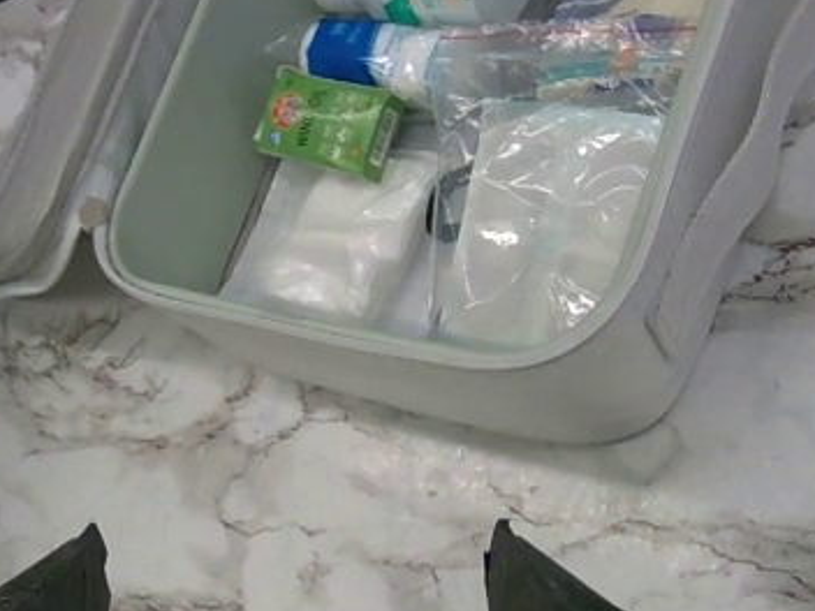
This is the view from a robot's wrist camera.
The green packet at (329, 123) less wide than 0.6 in? (Y/N)
N
